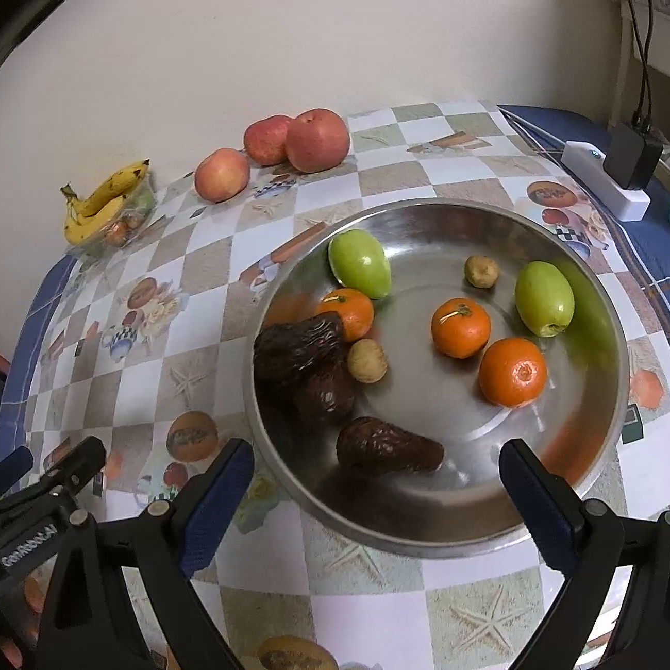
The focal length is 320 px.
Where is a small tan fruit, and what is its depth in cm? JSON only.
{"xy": [365, 359], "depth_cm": 17.8}
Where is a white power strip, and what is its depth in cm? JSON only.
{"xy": [583, 159], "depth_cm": 23.9}
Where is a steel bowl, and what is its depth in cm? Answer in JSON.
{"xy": [457, 510], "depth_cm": 14.9}
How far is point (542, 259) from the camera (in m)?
0.194
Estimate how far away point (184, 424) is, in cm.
20.6
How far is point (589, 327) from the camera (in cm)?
16.8
